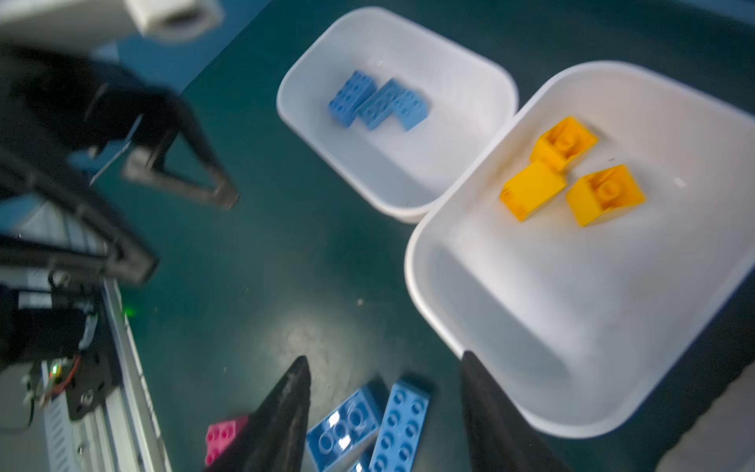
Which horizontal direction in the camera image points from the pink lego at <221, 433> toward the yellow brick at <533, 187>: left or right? right
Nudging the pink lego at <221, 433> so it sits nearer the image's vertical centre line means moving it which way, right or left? right
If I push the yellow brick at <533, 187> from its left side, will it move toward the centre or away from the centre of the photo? away from the centre
